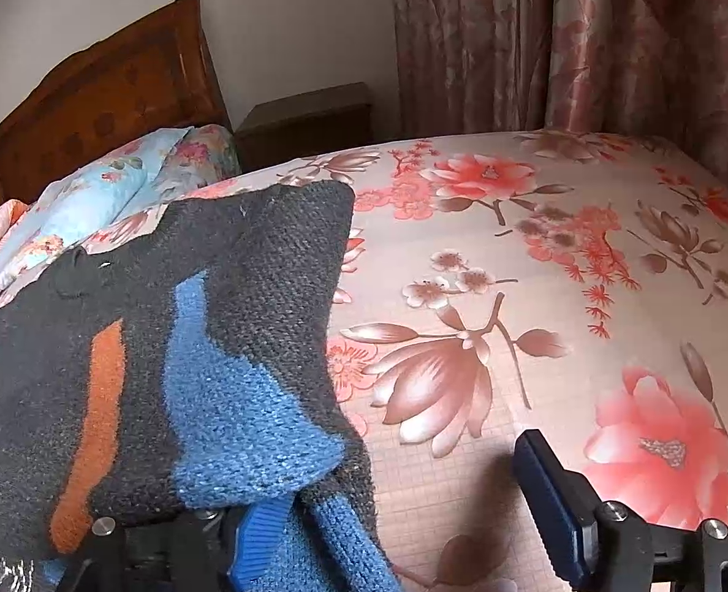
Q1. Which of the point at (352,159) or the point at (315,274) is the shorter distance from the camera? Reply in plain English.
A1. From the camera's viewpoint, the closer of the point at (352,159) and the point at (315,274) is the point at (315,274).

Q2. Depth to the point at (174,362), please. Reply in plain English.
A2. In this image, the depth of the point at (174,362) is roughly 144 millimetres.

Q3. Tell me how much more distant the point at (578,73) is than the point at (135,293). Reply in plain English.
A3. Seen from the camera, the point at (578,73) lies further off than the point at (135,293) by about 60 millimetres.

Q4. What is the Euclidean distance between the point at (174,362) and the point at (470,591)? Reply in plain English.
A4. As the crow flies, the point at (174,362) to the point at (470,591) is 141 millimetres.

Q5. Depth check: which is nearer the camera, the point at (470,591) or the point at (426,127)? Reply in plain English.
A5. Looking at the point at (470,591) and the point at (426,127), what sits nearer the lens is the point at (470,591).

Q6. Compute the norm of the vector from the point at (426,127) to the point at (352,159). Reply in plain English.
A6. Measured in 3D, the distance from the point at (426,127) to the point at (352,159) is 924 millimetres.

